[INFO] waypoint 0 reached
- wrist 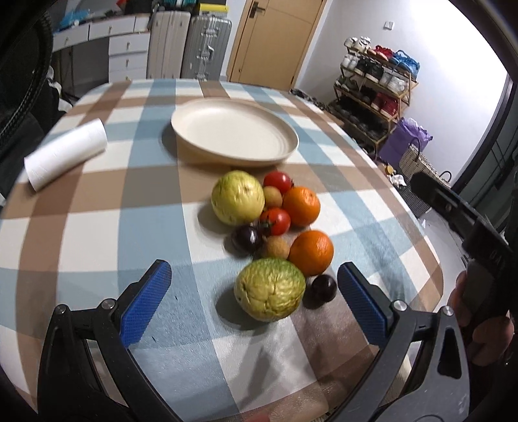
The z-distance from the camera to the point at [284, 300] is 112 mm.
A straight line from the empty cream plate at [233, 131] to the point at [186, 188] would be 143 mm long.
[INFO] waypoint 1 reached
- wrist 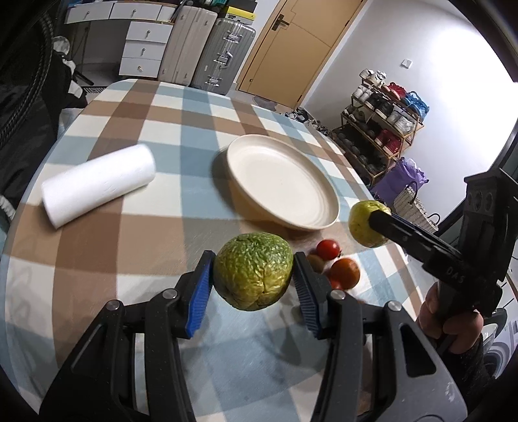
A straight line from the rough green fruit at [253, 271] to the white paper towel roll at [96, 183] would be 153 mm long.
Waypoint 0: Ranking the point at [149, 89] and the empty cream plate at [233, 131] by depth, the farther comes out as the point at [149, 89].
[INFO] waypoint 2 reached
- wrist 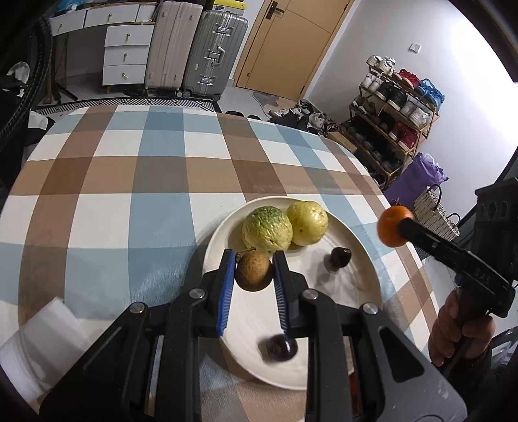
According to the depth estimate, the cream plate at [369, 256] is 204 mm from the camera.
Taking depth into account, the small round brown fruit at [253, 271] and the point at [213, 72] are 1523 mm apart.
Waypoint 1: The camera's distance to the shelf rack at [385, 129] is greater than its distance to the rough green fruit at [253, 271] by 1152 mm.
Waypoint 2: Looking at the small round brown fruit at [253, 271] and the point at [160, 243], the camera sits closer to the small round brown fruit at [253, 271].
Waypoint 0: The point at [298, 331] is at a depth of 134 mm.
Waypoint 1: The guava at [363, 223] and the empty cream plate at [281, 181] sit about 175 mm from each other.
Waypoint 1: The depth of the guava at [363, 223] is 153 mm.
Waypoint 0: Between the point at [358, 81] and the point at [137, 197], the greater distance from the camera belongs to the point at [358, 81].
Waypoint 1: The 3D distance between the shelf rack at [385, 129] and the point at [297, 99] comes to 1412 mm.
